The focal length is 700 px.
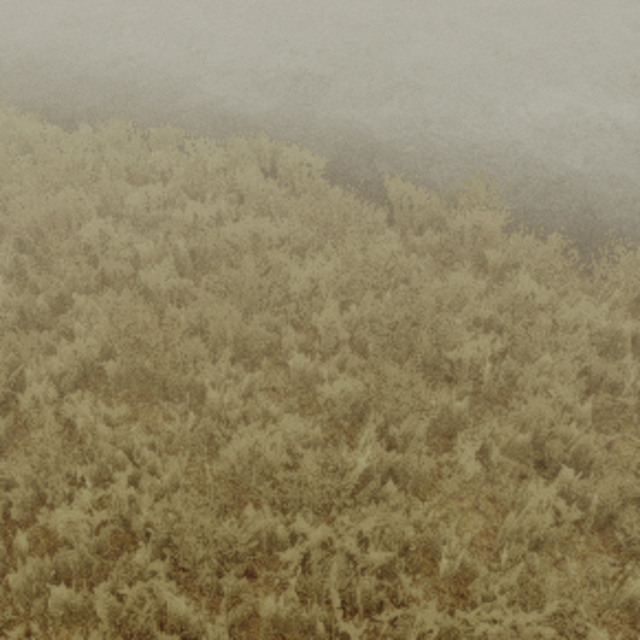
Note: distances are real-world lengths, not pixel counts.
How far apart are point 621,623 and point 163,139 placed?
304 inches

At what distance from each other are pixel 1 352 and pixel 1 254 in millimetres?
1775

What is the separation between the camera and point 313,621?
3.99 m

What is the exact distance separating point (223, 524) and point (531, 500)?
200 cm

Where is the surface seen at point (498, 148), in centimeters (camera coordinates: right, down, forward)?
(221, -208, 1024)

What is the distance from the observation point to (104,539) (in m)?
4.29

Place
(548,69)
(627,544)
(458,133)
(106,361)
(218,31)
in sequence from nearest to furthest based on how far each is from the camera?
(627,544)
(106,361)
(458,133)
(548,69)
(218,31)

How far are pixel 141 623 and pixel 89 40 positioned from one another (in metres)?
11.8

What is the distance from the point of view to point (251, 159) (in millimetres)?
8935

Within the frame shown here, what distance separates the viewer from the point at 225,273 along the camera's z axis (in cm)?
641

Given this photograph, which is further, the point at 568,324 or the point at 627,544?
the point at 568,324

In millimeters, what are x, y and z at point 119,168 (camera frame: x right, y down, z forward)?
(-2426, -1749, 8659)

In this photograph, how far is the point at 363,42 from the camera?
535 inches

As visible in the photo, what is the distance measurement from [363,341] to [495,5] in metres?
11.4

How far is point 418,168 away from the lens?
378 inches

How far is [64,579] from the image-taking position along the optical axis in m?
4.23

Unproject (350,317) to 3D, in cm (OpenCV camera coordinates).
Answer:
(23, 3, 634)

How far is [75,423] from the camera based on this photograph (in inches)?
204

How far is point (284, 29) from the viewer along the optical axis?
14.0 m

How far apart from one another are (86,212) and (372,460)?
13.9 ft

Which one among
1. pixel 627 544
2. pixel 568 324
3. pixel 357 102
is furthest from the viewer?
pixel 357 102

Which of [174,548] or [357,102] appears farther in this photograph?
[357,102]
